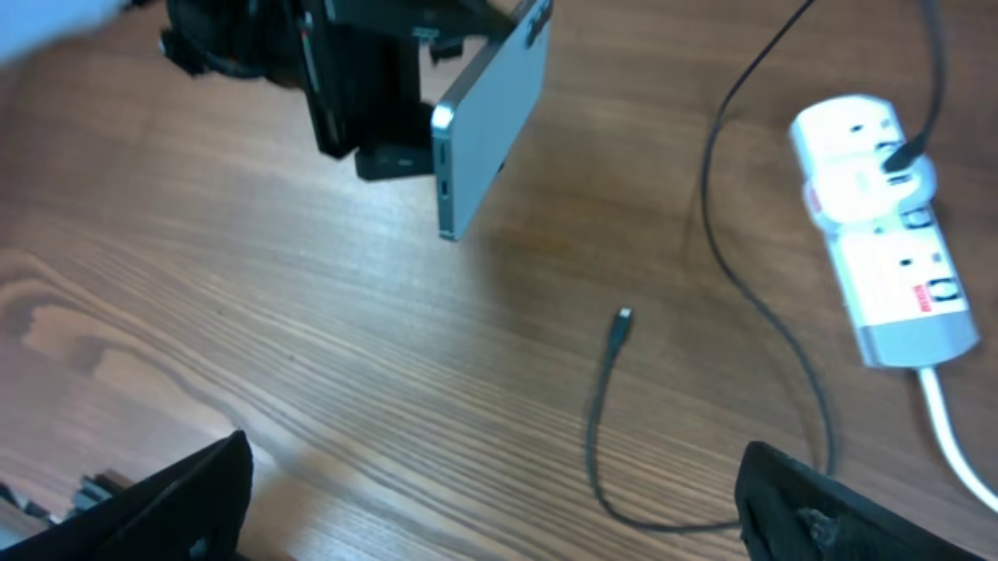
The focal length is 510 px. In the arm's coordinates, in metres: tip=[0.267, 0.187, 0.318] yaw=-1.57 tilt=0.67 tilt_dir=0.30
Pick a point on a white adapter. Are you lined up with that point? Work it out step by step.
White adapter: at (867, 204)
Spot straight below the gripper: (586, 404)
Offset right in the image ≈ 0.196 m
Offset up in the image ≈ 0.138 m
Image right, in the arm's axes = (cos(yaw), sin(yaw)) = (cos(-1.57), sin(-1.57)) = (0.001, -1.000)
Image up, in the arm's axes = (-sin(yaw), cos(yaw)) = (1.000, 0.001)
Move = offset right × image right + offset up × image up = 0.196 × (0.001, -1.000) + 0.138 × (1.000, 0.001) = (0.138, -0.196) m
Goal = tip + move = (0.267, 0.187) + (0.138, -0.196) = (0.405, -0.009) m
Distance to move = √(0.138² + (-0.196)²) = 0.240 m
Lined up (within 0.02 m)? 0.240 ≥ 0.02, so no
